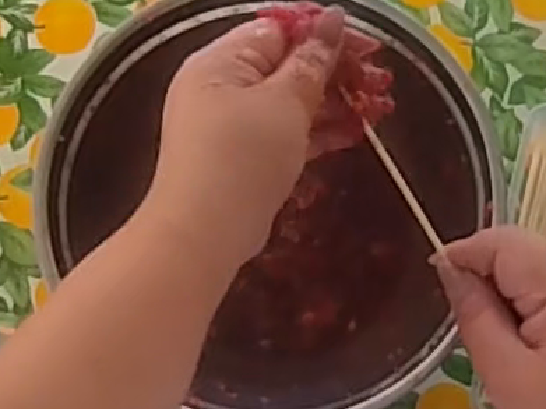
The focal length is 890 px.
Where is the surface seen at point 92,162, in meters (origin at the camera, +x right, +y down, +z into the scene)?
(-0.115, -0.027, 0.583)

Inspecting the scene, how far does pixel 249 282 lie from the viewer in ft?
2.103

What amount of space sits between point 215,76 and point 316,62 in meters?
0.049

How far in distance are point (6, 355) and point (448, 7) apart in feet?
1.554

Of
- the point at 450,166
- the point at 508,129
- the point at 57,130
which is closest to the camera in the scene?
the point at 57,130

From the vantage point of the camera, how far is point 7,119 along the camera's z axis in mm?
703

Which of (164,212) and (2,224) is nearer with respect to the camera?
(164,212)

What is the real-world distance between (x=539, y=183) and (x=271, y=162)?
0.335 metres

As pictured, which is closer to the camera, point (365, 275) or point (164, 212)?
point (164, 212)

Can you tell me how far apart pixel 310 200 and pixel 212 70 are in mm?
260

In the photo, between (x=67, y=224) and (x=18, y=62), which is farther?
(x=18, y=62)

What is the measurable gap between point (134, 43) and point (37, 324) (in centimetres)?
24.3

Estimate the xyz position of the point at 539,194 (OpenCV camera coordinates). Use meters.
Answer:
(0.200, -0.007, 0.661)

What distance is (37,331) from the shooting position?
368 millimetres

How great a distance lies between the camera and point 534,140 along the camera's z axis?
0.667 m

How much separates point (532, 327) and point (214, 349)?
0.298 m

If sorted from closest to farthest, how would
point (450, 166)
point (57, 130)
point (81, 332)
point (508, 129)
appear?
point (81, 332) < point (57, 130) < point (450, 166) < point (508, 129)

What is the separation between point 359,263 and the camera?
0.642 m

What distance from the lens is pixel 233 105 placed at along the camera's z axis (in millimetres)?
386

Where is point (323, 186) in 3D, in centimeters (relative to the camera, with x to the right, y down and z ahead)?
(3.7, -1.3, 64.8)

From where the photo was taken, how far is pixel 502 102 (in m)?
0.693

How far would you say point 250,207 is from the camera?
39.0 centimetres

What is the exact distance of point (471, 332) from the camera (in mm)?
402
